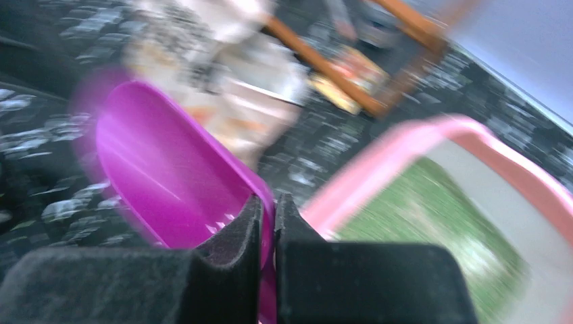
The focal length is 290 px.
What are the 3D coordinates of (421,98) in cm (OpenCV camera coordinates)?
(22.9, -11.3, 49.5)

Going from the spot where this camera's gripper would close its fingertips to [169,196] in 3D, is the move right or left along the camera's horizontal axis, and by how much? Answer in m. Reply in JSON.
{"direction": "left", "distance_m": 0.052}

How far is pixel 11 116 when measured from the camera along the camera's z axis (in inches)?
18.99

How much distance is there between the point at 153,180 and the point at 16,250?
43.1 cm

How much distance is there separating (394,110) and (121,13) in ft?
1.764

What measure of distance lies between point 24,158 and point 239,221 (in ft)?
1.753

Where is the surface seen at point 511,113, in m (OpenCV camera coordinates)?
(0.377, -0.087, 0.486)

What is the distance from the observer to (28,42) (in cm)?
13.6

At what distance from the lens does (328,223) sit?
0.995 feet

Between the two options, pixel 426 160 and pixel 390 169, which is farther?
pixel 426 160

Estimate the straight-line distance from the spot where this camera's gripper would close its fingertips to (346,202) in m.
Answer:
0.167

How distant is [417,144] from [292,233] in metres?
0.263

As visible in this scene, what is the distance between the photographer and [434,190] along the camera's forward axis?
42.7 centimetres

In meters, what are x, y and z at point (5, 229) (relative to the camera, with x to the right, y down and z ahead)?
(-0.410, 0.093, 0.422)

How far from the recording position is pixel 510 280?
15.45 inches

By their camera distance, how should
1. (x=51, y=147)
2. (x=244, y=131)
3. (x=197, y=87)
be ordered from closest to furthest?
(x=197, y=87) → (x=244, y=131) → (x=51, y=147)

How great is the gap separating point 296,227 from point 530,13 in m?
0.544

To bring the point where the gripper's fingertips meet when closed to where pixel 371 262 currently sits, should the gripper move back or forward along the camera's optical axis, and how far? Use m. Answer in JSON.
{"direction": "back", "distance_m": 0.116}

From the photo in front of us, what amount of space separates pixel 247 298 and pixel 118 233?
434 millimetres

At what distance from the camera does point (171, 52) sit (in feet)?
1.103

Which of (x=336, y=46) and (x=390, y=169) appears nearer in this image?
(x=390, y=169)

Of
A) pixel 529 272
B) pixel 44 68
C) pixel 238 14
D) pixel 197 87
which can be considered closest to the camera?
pixel 44 68

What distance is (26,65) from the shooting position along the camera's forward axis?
139 mm

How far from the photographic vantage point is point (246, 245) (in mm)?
81

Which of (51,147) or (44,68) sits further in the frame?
(51,147)

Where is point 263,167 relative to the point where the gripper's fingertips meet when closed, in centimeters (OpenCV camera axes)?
(-2.9, -1.3, 30.5)

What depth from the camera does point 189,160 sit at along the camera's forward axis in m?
0.142
